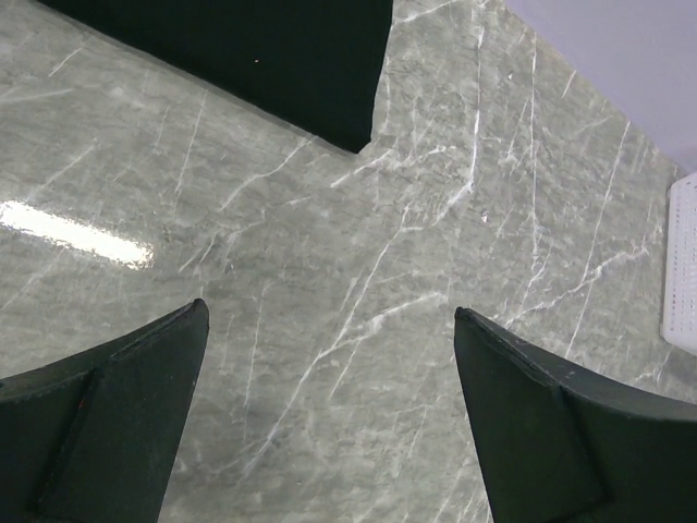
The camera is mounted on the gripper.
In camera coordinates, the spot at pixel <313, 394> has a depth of 14.0 in.
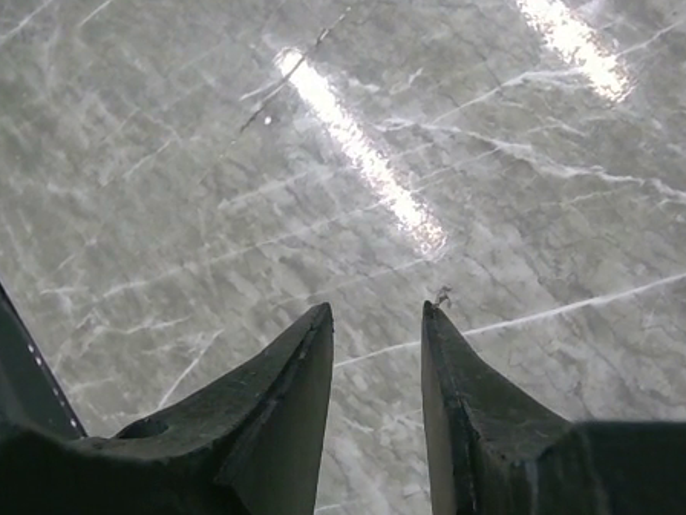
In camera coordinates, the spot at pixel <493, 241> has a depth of 11.1 in.
